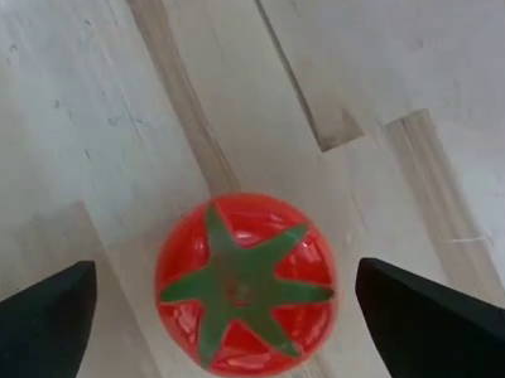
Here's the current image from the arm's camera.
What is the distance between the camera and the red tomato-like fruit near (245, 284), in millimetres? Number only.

105

